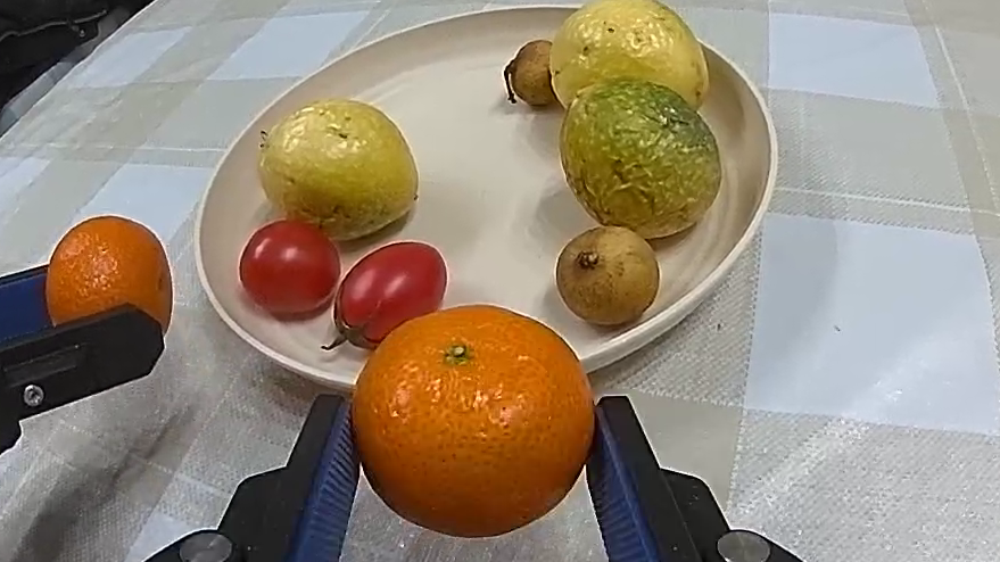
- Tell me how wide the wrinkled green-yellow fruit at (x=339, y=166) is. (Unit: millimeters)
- about 49 mm
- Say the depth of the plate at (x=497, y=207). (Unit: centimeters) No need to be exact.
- about 25 cm
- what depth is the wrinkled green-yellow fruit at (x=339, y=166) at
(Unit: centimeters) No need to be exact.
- about 22 cm
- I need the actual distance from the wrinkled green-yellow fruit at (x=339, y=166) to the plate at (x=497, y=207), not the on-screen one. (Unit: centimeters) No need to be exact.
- about 6 cm
